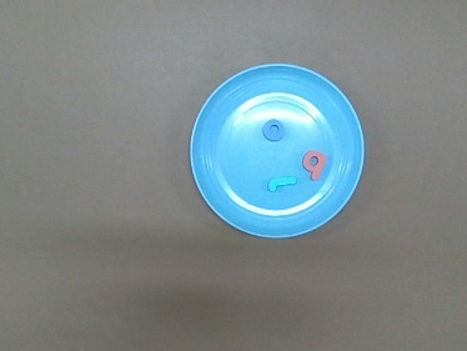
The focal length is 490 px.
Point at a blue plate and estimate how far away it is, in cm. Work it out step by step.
Pixel: (230, 186)
Edge pixels: (190, 151), (363, 151)
Size in the image = 363 − 190 = 173 px
True size ≈ 19.8 cm
Distance = focal length × true size / size in the image = 490 × 19.8 / 173 = 56.1 cm
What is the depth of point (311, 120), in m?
0.567
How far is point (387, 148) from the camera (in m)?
0.579
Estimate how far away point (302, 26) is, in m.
0.560
